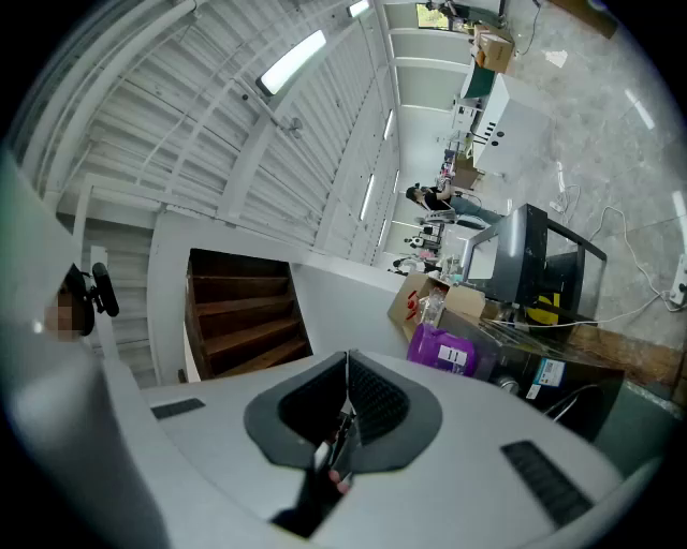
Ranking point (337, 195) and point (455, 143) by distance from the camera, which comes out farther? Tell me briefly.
Point (455, 143) is deeper.

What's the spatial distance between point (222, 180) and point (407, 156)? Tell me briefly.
That's roughly 5.68 m.

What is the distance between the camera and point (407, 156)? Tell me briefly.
I'd estimate 4.63 m.

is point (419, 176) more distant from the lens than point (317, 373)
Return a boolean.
True

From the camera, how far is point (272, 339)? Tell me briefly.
Maybe 1.46 m.

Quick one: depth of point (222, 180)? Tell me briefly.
I'd estimate 1.05 m.

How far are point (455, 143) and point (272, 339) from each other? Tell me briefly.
Best guess: 6.89 m.

